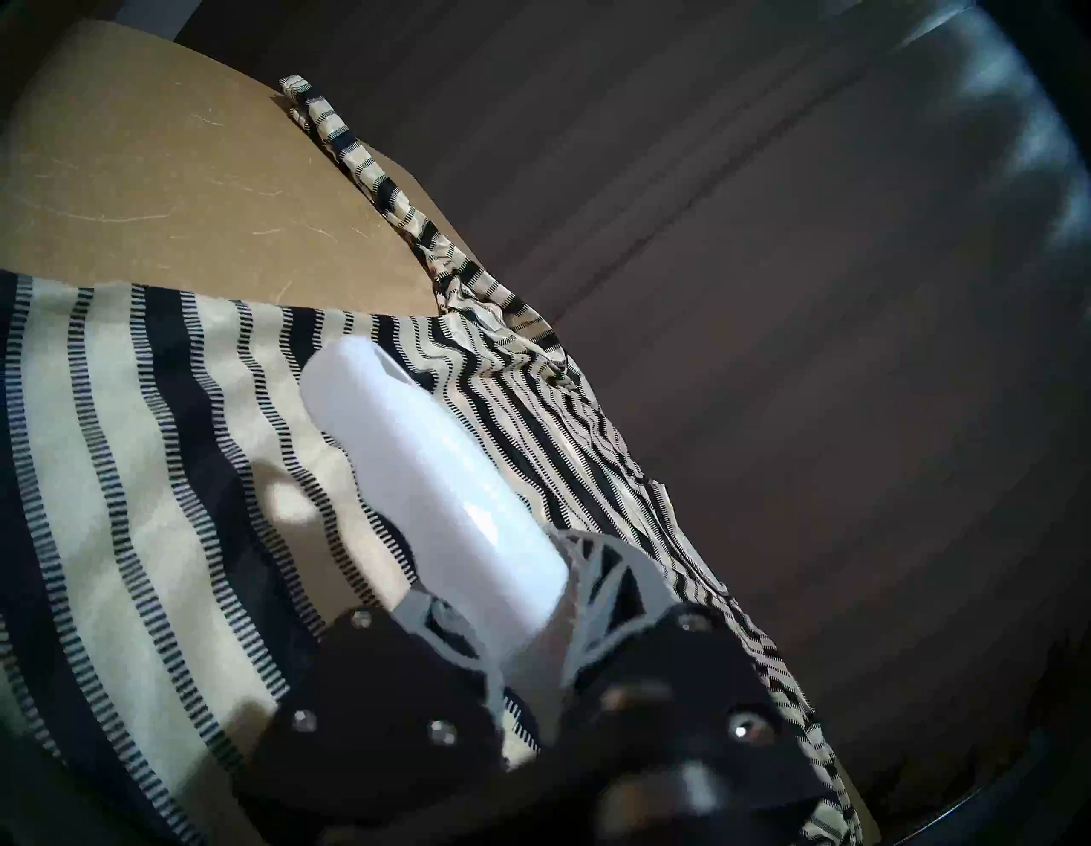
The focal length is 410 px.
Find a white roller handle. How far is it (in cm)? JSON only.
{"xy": [483, 553], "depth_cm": 8.7}
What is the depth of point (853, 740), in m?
0.90
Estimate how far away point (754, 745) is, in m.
0.05
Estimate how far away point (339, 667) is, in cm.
6.5
